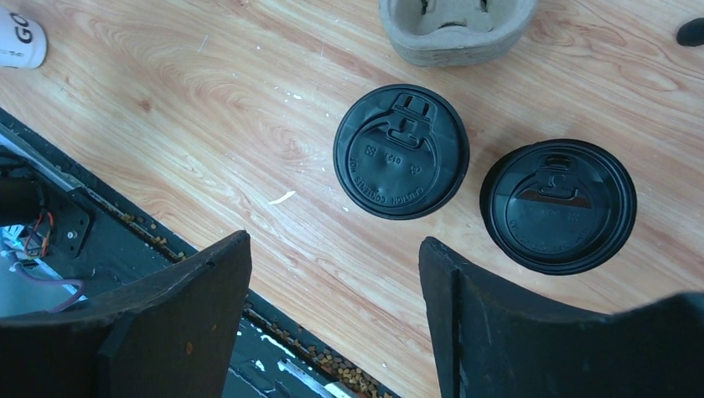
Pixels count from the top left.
the grey pulp cup carrier located at <455, 27> depth estimate: 24.7 cm
the grey pulp cup carrier located at <455, 27> to the spot at <264, 197> straight line: 24.8 cm
farther from viewpoint the spot at <234, 263> vs the spot at <81, 95>: the spot at <81, 95>
